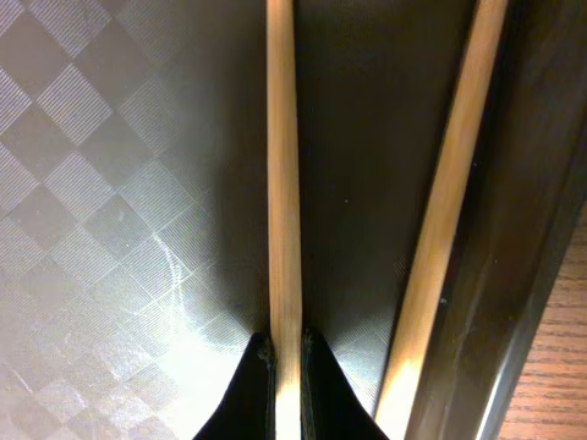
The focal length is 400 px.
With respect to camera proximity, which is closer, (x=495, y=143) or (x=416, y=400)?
(x=495, y=143)

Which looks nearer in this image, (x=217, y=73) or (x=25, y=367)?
(x=217, y=73)

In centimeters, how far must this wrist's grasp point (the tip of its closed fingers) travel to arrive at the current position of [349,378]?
1.5

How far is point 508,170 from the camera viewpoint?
82 millimetres

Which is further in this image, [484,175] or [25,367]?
[25,367]

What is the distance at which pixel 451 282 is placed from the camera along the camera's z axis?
91 millimetres

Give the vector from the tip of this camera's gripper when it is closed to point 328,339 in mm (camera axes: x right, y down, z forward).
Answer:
(9, -6, 0)

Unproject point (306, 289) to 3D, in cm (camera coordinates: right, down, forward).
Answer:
(0.3, 1.6, 9.1)

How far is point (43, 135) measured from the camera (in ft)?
0.276

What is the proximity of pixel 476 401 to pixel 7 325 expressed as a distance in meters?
0.118

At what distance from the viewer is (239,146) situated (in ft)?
0.270

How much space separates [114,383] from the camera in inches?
4.08

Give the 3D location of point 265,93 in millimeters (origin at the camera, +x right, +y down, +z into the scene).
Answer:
(-5, -25, 79)

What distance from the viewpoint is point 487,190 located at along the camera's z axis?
0.277 ft

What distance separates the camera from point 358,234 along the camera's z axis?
0.087m

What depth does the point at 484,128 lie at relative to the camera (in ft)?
0.264

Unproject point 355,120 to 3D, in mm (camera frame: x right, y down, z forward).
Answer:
(12, -20, 79)

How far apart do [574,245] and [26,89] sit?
0.120 meters

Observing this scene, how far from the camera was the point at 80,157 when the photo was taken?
0.279 feet

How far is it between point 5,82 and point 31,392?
0.264 ft

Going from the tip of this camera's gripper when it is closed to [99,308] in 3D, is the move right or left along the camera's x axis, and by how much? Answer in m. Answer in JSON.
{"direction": "left", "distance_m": 0.047}

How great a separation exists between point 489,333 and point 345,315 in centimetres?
3.3

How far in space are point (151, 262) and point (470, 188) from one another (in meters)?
0.073

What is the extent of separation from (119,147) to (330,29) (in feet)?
0.162

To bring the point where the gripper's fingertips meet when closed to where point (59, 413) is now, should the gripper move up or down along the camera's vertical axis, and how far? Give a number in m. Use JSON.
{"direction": "down", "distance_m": 0.019}
